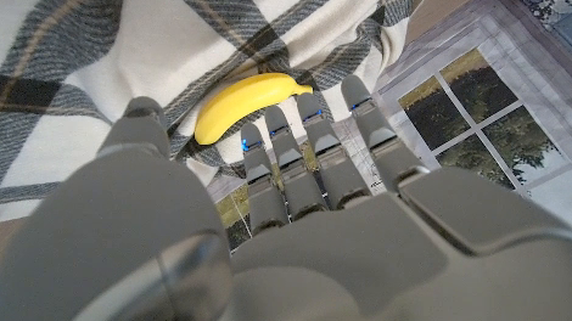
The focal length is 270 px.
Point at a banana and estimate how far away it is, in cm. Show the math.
Location: (258, 91)
Edges: (195, 127), (291, 78)
Apparent size = √((291 - 195)² + (127 - 78)²) = 108 px
Real size ≈ 13.2 cm
Depth = focal length × real size / apparent size = 270 × 13.2 / 108 = 33.0 cm
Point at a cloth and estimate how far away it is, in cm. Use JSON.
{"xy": [63, 20], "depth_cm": 16.2}
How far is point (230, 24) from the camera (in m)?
0.239
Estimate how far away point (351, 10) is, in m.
0.298
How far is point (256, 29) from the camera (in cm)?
26.5
